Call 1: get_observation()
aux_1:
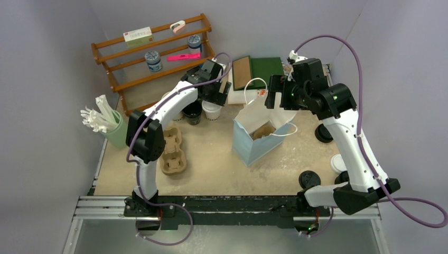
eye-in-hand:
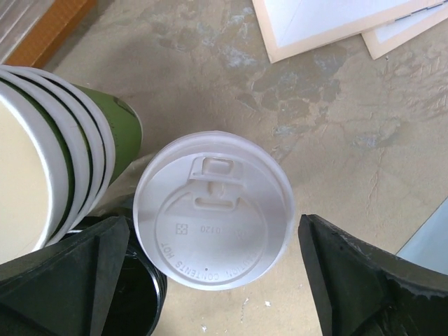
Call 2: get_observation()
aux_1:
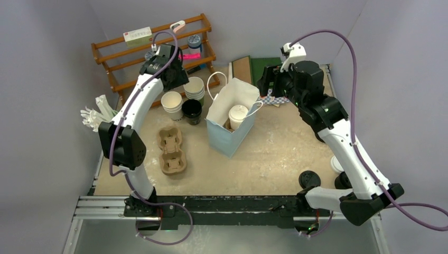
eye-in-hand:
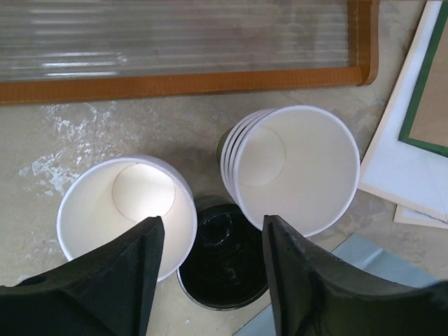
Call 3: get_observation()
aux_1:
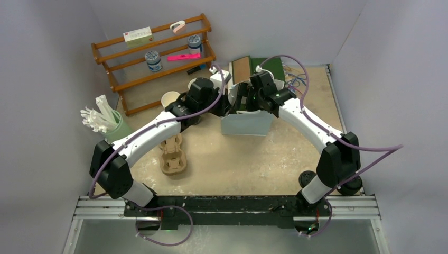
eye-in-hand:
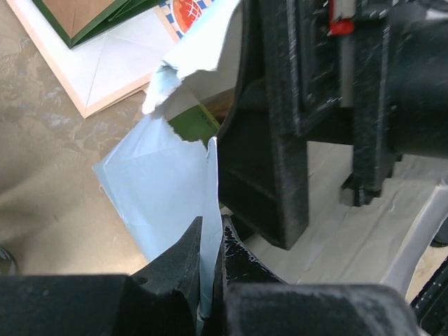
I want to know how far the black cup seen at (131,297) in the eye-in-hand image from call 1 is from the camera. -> About 17.8 centimeters
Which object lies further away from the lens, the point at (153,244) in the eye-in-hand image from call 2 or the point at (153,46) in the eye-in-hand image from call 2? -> The point at (153,46) in the eye-in-hand image from call 2
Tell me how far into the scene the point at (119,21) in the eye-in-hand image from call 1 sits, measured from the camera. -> About 24.7 centimeters
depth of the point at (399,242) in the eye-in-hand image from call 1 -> About 28.3 centimeters
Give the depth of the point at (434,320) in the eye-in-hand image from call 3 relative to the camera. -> About 41.1 centimeters
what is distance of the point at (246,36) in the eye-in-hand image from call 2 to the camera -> About 33.5 centimeters
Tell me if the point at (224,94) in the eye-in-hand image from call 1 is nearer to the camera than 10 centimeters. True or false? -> False
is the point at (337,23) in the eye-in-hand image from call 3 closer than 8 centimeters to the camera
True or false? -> False
